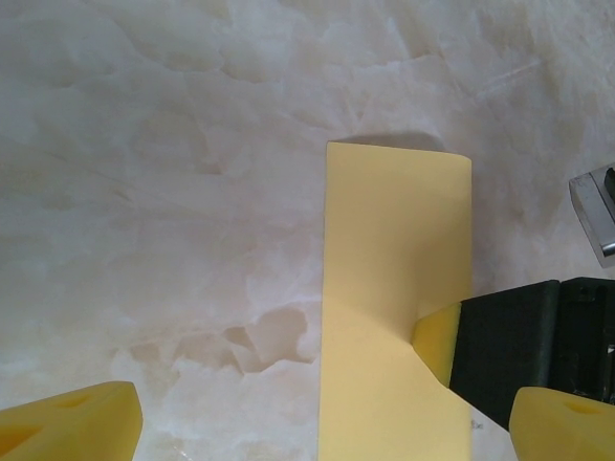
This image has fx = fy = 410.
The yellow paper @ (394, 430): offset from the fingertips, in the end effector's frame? Right: 37 mm, down: 111 mm, forward: 90 mm
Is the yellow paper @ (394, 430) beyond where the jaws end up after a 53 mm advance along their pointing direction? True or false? True
